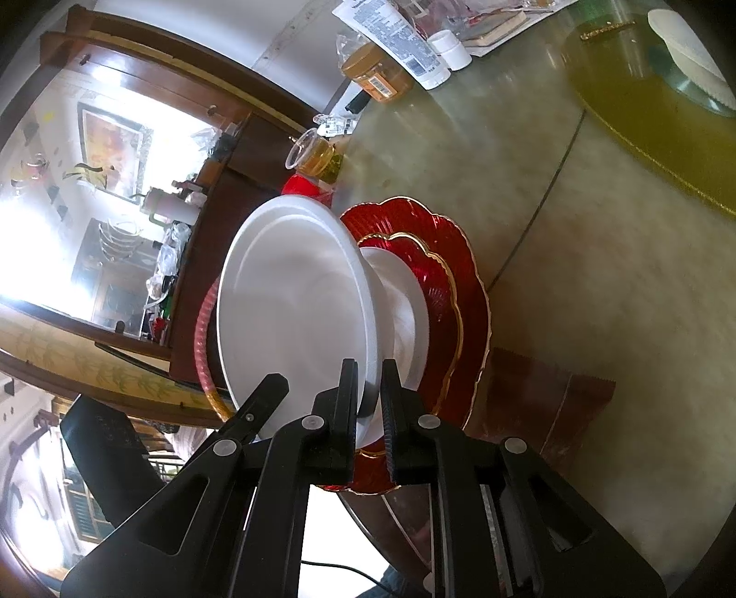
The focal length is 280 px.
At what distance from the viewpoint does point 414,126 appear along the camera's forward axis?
309 millimetres

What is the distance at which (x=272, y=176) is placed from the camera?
120.6 cm

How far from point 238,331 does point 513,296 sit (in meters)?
0.20

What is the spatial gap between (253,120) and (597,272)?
1504mm

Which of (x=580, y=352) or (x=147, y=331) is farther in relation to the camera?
(x=147, y=331)

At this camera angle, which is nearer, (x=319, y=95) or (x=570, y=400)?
(x=570, y=400)

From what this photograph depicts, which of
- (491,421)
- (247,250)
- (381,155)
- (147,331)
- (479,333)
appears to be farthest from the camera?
(147,331)

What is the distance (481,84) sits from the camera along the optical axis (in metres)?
0.24

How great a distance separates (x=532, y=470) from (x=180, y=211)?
4.091ft

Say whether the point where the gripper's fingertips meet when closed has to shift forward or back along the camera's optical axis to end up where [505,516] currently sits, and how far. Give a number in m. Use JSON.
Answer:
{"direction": "back", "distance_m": 0.080}

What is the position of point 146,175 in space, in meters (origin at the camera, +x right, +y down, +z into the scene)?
(-1.114, -0.638, 1.028)

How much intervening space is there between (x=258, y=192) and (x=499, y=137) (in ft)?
3.78

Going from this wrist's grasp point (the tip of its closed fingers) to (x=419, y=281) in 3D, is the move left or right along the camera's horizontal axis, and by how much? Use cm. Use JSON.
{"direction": "right", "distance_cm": 3.3}

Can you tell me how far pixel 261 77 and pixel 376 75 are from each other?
1.41 metres

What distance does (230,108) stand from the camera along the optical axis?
43.13 inches

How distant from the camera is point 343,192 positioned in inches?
14.88

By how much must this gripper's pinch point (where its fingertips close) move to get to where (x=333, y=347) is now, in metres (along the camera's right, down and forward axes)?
(-0.022, -0.005, 0.056)

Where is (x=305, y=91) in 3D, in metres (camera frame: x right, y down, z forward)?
(-0.382, -1.347, 1.435)

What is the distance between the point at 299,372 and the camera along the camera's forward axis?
194 mm

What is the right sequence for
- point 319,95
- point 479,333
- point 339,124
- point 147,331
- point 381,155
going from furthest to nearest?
point 319,95, point 147,331, point 339,124, point 381,155, point 479,333

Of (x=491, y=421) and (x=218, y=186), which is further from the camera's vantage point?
(x=218, y=186)

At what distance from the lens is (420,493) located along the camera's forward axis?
0.18 meters

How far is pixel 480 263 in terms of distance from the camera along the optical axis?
20.9 cm

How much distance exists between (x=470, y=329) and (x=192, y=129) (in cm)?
172.7

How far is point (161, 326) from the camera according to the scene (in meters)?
0.88

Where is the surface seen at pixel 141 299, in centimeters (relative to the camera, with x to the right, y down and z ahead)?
(-91.8, -0.4, 90.3)

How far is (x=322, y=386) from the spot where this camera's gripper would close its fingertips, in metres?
0.07
